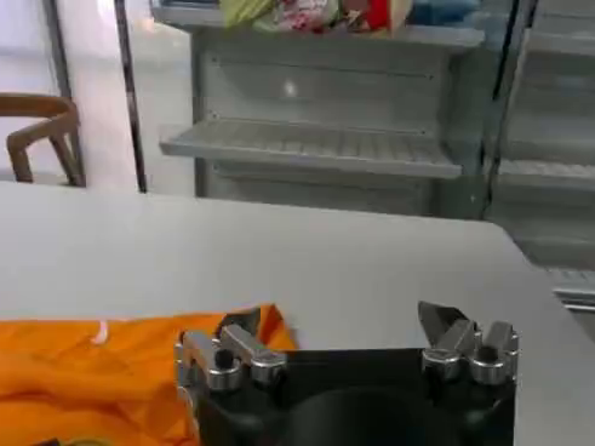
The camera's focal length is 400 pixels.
Prompt: What's the depth to the spot at pixel (257, 99)?
Response: 59.3 inches

Prompt: How far is the spot at pixel (130, 62) from where the picture was taken?
Response: 41.9 inches

Prompt: If I'm looking through this camera, how far away is the spot at pixel (463, 217)?
Response: 44.2 inches

Prompt: How much distance lies between the spot at pixel (368, 314) and the spot at pixel (463, 217), point to point?
Response: 33.1 inches

Prompt: In this photo, does the spot at pixel (15, 169) lie less than 20 inches from the point the shot was taken from? Reply YES or NO.
Response: NO

Prompt: What distance separates the spot at pixel (492, 189) from the camera?
Response: 40.9 inches

Prompt: Tell me how far into the scene the spot at pixel (186, 186) sits, measured from the camera.
Response: 60.0 inches

Prompt: how far away is the spot at pixel (130, 62) from the spot at pixel (15, 169)
Response: 24.0 inches

